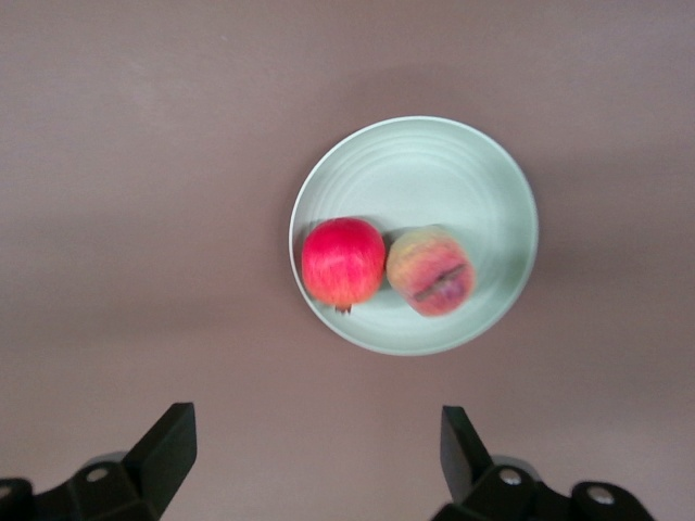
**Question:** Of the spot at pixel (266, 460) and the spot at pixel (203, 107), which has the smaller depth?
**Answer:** The closer one is the spot at pixel (203, 107).

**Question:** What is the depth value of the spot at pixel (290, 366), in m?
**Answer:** Looks like 0.451m.

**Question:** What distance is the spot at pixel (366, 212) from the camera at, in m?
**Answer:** 0.398m or so.

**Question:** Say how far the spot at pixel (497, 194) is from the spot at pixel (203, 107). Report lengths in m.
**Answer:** approx 0.280m

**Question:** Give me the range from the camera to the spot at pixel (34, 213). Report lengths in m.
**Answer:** I'd say 0.408m.

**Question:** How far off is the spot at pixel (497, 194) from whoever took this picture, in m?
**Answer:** Depth: 0.388m.

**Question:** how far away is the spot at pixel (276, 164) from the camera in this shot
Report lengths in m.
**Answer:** 0.390m or so.

